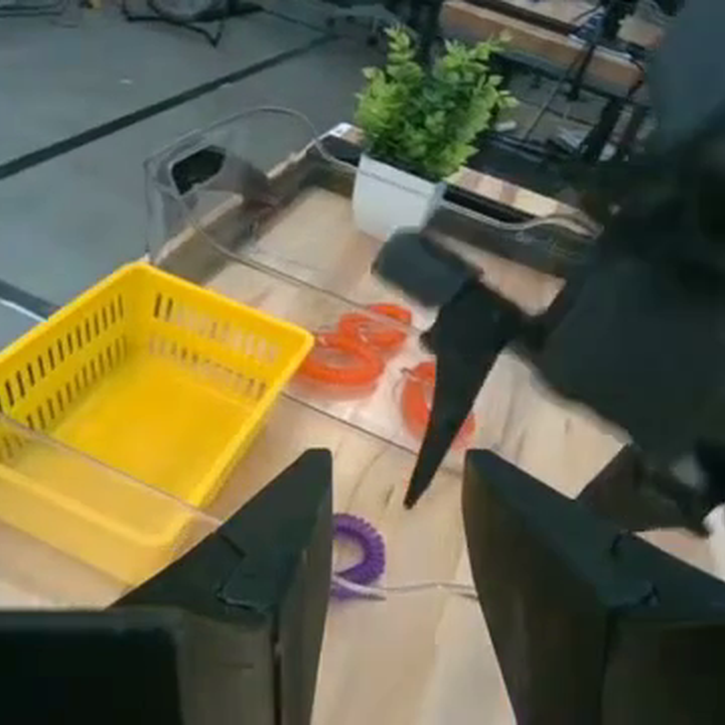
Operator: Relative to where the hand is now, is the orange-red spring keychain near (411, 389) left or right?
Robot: For the orange-red spring keychain near (411, 389), it's right.
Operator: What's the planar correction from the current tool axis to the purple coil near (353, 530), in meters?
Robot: Move 0.005m left and 0.133m down.
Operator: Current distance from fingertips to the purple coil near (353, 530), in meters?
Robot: Roughly 0.228m.
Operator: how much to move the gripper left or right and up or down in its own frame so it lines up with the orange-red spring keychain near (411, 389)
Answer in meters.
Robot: You'd move 0.033m right and 0.101m down.
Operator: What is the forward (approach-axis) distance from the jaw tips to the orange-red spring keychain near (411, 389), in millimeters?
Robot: 296mm more.
